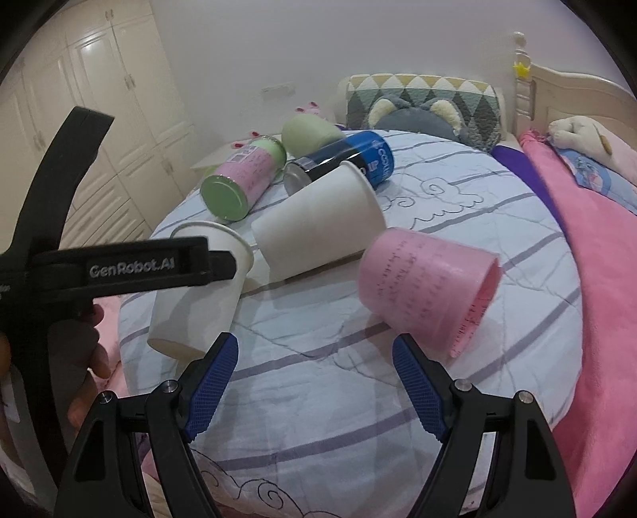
[request] For this image, determine the depth of the spot at (231, 94). Report lengths in cm.
[reply] approx. 126.1 cm
[request] how far apart the spot at (258, 154) and the spot at (220, 88)
Report lengths in cm.
[reply] approx. 157.4 cm
[request] How much extra distance from the camera does the spot at (164, 125) have compared with the spot at (311, 310)? Report lengths in cm.
[reply] approx. 122.3 cm
[request] Which of the spot at (220, 88) and the spot at (315, 113) is at the front, depth-wise?
[reply] the spot at (315, 113)
[request] The spot at (258, 154) — depth? Report lengths in cm.
[reply] approx. 28.4 cm
